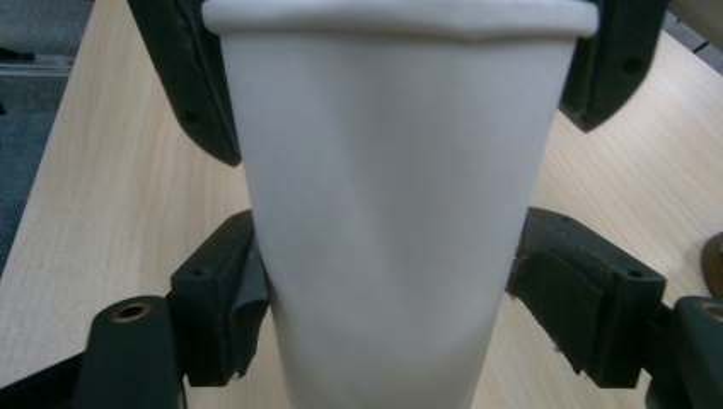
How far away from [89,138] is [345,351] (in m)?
0.20

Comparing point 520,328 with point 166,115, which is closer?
point 520,328

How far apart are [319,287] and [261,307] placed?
1.3cm

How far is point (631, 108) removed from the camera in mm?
315

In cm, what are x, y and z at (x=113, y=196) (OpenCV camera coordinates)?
(-11.8, -0.4, 17.5)

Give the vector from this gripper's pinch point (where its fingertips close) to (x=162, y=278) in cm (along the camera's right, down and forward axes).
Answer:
(-9.3, 2.5, 4.4)

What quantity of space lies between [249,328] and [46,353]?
0.12 m

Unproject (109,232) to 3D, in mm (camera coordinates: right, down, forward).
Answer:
(-112, 13, 164)

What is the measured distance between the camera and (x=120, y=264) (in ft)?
0.51

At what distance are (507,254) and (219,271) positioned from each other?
4.9cm

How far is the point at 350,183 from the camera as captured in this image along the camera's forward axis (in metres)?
0.06

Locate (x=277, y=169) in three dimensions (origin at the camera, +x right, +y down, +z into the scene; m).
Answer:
(-0.014, -0.006, 0.061)

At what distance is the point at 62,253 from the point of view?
6.11 inches

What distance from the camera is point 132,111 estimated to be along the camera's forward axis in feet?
0.69

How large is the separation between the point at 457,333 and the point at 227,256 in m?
0.04

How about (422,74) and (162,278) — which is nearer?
(422,74)

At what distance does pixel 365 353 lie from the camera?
0.07 metres

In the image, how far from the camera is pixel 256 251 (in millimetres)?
75

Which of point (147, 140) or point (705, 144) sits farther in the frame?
point (705, 144)

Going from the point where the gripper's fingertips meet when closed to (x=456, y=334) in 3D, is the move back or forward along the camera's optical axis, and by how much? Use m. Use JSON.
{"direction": "back", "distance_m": 0.044}

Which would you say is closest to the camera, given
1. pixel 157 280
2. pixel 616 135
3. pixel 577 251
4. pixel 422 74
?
pixel 422 74

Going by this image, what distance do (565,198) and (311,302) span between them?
216mm

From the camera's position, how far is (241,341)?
0.07 meters

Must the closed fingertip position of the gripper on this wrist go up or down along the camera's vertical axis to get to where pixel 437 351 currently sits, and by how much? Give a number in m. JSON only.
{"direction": "down", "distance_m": 0.021}

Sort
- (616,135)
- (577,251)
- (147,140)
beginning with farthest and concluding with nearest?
(616,135)
(147,140)
(577,251)

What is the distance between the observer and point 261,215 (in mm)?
65

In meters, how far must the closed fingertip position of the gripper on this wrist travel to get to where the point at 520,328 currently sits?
0.10
